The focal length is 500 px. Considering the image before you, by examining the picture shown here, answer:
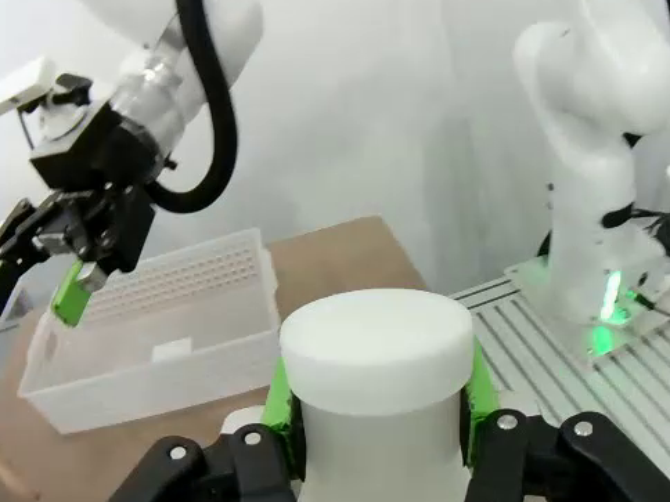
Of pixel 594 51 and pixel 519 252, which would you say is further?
pixel 519 252

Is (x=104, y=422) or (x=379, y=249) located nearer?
(x=104, y=422)

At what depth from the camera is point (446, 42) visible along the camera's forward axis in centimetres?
116.5

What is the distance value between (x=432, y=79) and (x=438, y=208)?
0.378m

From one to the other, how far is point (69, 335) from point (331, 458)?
551 mm

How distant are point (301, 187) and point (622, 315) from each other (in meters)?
0.872

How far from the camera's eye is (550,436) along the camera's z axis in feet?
0.343

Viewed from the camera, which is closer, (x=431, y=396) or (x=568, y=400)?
(x=431, y=396)

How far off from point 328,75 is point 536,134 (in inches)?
25.17

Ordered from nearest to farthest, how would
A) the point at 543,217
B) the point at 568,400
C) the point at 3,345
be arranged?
the point at 568,400 < the point at 3,345 < the point at 543,217

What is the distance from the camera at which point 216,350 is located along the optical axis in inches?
17.13

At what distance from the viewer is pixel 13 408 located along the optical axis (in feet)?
1.654

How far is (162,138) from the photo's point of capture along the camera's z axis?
379 millimetres

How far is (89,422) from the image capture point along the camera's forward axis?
0.452m

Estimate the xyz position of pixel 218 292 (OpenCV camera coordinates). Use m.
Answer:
(-0.148, 0.053, 0.622)

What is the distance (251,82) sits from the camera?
3.665ft

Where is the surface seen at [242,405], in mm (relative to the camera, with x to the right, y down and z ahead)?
(-89, 148, 460)

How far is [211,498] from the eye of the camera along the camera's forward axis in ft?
0.334

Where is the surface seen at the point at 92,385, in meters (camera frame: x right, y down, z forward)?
(-0.227, 0.126, 0.421)

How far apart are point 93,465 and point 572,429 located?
0.465 m

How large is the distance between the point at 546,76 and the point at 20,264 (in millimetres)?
565

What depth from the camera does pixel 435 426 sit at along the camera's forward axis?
0.115m

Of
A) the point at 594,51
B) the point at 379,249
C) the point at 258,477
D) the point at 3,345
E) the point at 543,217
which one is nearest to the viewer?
the point at 258,477
